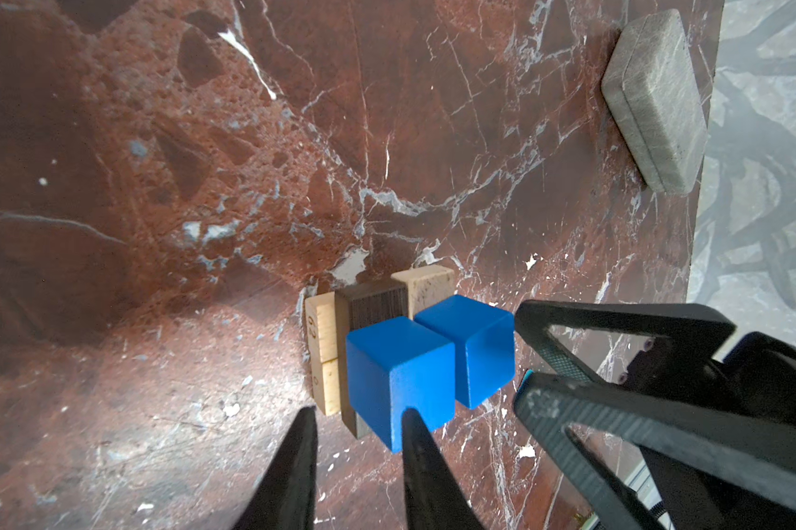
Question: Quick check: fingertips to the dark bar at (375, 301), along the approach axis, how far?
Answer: ~4.7cm

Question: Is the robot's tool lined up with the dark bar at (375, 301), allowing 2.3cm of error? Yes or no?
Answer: yes

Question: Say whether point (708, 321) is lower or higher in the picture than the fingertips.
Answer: higher

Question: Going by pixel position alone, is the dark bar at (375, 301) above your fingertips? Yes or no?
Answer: yes

